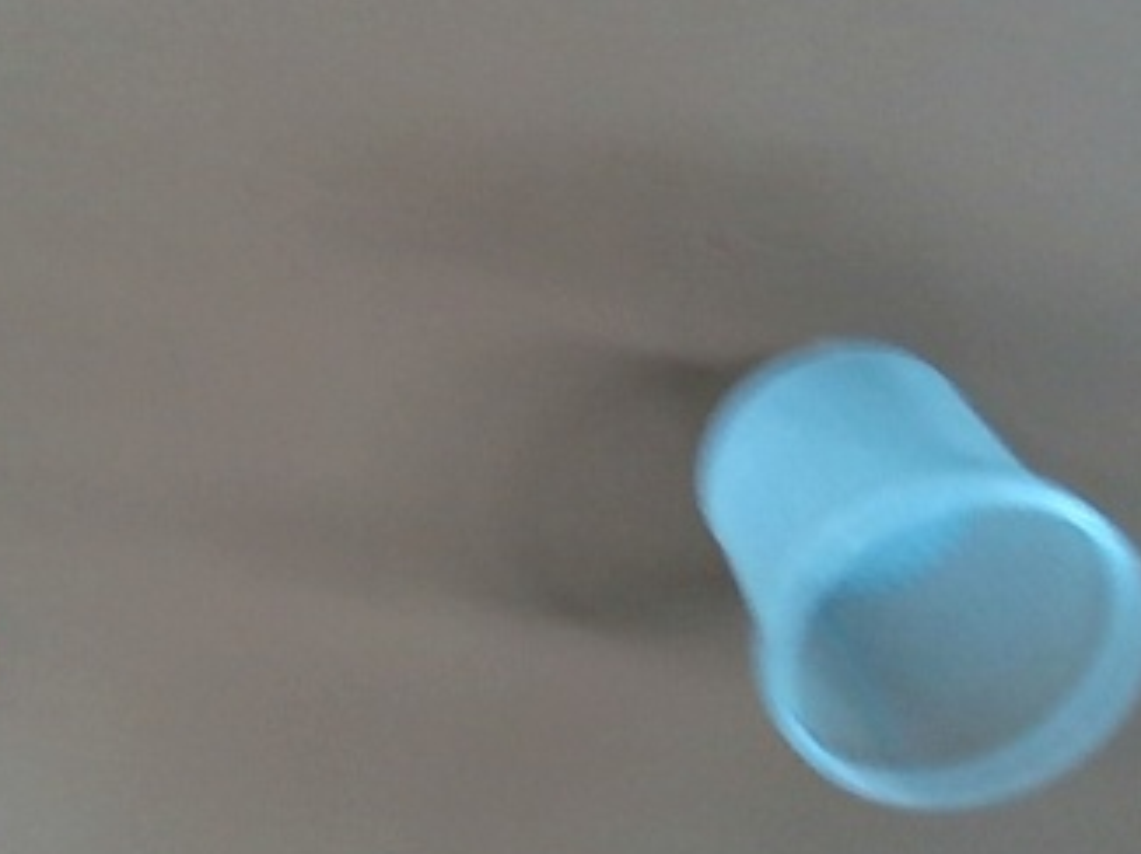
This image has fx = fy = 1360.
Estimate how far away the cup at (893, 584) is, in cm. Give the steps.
Physical span: about 12.9 cm
Endpoints: (713, 427), (1088, 754)
Apparent span = sqrt((1088 - 713)^2 + (754 - 427)^2) = 498 px
Depth = focal length * physical span / apparent span = 1360 * 12.9 / 498 = 35.2 cm
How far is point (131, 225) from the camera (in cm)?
37.0
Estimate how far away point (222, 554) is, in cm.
41.6
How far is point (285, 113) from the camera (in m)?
0.36
